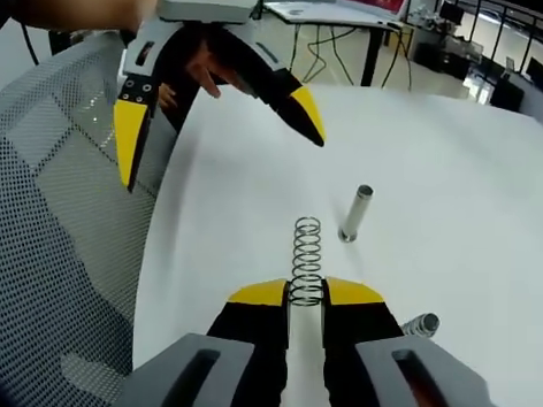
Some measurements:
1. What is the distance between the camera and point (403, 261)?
187 mm
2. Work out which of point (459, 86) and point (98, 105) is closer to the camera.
point (98, 105)
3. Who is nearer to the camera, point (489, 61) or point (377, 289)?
point (377, 289)
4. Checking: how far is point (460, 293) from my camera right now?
157 mm
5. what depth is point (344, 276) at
182 mm
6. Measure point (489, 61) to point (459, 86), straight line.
1150 mm
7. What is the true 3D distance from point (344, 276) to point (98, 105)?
291 mm
